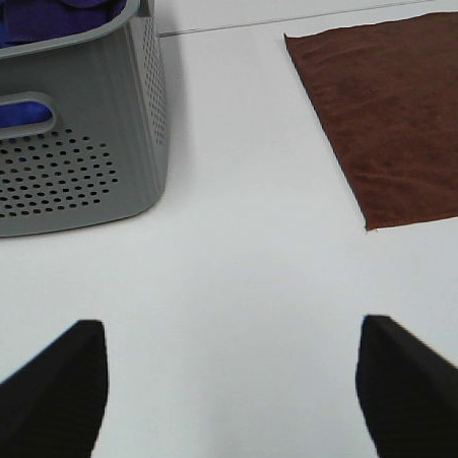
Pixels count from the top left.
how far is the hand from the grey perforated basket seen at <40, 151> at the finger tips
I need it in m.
0.314 m
